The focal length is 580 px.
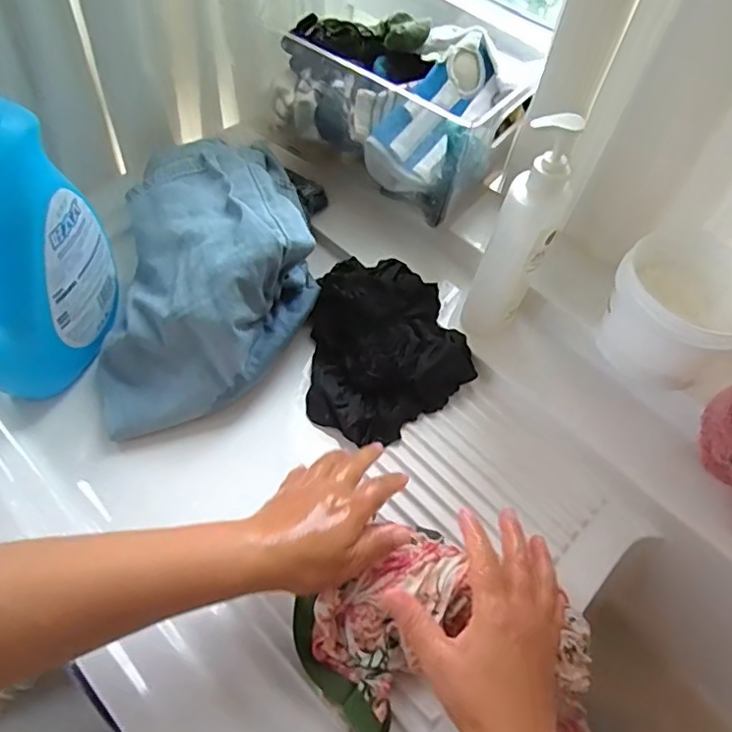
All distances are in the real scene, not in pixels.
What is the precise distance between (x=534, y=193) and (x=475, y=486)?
0.273m

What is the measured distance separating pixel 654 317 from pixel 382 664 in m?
0.380

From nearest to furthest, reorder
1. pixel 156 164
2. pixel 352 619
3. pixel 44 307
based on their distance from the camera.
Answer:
1. pixel 352 619
2. pixel 44 307
3. pixel 156 164

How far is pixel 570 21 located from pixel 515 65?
143 millimetres

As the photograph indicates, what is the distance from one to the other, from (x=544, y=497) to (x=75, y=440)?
454 millimetres

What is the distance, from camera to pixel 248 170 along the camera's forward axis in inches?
25.43

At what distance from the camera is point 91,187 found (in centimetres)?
69.8

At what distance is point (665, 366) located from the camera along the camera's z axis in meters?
0.550

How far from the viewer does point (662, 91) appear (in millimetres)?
498

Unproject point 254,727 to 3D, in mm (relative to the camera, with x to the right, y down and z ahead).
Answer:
(-79, 255, 406)

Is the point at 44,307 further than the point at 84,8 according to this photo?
No

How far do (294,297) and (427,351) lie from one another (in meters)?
0.146

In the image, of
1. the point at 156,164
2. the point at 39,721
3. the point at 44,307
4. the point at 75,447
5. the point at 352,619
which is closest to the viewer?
the point at 352,619

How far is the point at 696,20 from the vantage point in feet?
1.462

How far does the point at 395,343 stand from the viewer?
575 mm

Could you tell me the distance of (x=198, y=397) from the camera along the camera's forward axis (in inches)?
20.71

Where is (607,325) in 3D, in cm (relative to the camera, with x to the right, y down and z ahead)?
(23.4, -4.0, 55.9)

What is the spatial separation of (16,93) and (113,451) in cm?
35.5

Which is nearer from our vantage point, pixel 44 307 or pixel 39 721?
pixel 44 307

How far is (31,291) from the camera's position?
47.3 cm

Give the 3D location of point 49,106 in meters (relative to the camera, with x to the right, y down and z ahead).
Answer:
(-0.326, -0.267, 0.593)

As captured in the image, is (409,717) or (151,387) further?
(151,387)

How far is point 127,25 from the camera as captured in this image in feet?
1.941
